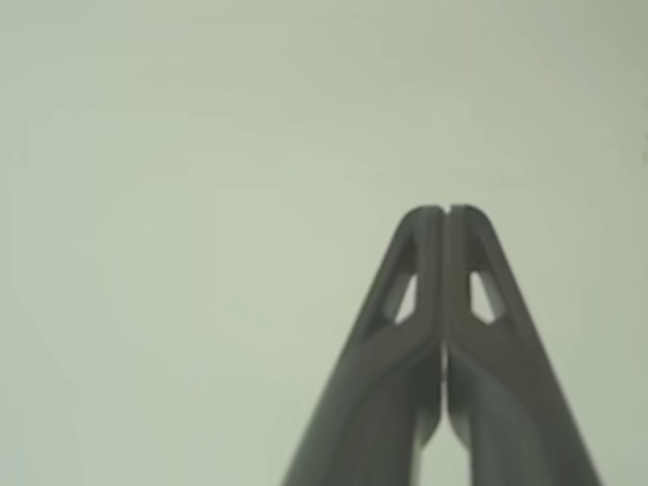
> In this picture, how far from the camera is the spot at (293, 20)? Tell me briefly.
Close to 58 cm.
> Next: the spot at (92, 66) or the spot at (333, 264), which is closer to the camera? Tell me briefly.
The nearer one is the spot at (92, 66).
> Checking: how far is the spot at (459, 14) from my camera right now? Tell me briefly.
I'd estimate 57 cm.
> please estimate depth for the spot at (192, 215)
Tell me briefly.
Maybe 67 cm.
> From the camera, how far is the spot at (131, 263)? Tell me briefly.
69 cm, roughly.
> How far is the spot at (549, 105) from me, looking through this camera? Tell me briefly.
Its depth is about 61 cm.
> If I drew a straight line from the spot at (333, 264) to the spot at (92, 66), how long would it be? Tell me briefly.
Best guess: 26 cm.
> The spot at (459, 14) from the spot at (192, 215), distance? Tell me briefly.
About 29 cm, straight-line.
